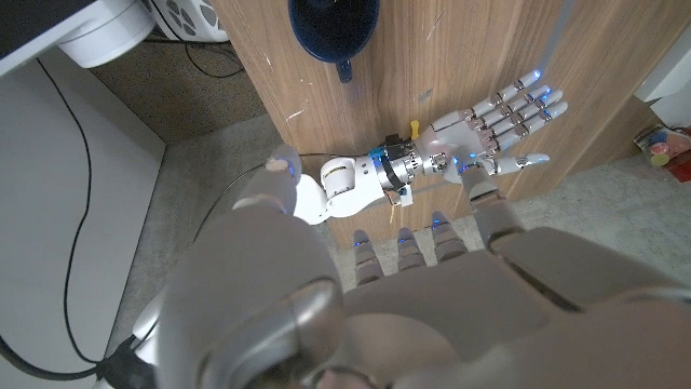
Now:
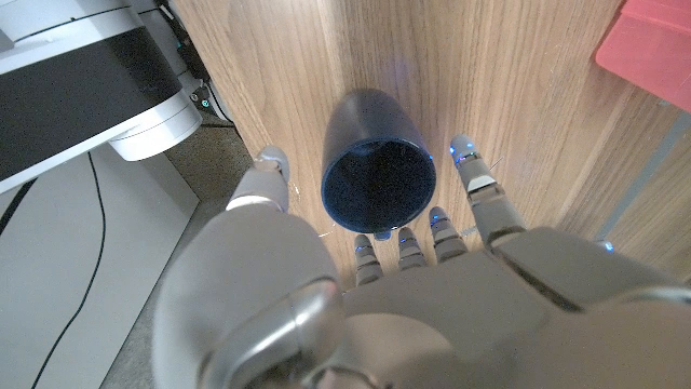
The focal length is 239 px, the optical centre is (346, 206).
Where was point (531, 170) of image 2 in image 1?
[470, 19]
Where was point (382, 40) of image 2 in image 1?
out of view
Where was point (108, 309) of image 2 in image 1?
[104, 251]
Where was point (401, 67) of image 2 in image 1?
out of view
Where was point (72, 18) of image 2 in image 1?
out of view
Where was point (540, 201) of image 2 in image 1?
[480, 55]
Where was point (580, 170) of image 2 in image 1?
[510, 16]
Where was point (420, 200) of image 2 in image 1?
[370, 22]
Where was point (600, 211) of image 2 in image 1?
[530, 62]
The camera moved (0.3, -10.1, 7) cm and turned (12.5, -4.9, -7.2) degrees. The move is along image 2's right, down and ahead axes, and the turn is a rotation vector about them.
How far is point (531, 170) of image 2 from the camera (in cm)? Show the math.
In image 1: (470, 19)
Lens distortion: small, but non-square pixels can throw off triangulation
Depth by eye ≈ 29.6 cm
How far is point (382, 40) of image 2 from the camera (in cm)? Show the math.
In image 1: out of view, so can't triangulate
Depth by eye ≈ 20.1 cm
